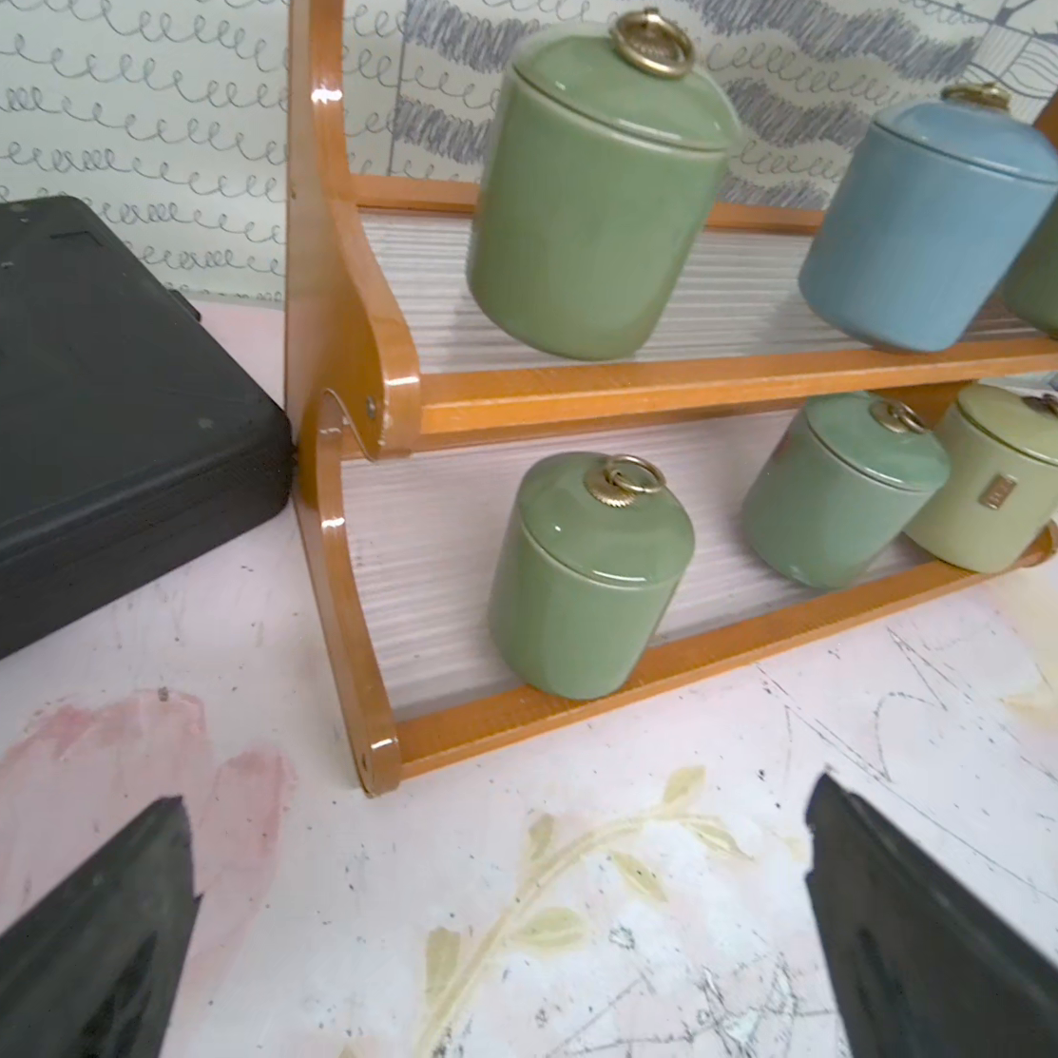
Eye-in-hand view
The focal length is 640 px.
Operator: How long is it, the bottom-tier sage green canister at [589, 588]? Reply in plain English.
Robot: The overall length of the bottom-tier sage green canister at [589, 588] works out to 9.9 cm.
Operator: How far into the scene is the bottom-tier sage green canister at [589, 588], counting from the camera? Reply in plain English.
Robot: The bottom-tier sage green canister at [589, 588] lies at roughly 23.9 cm from the camera.
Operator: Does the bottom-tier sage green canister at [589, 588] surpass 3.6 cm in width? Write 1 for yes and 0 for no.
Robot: 1
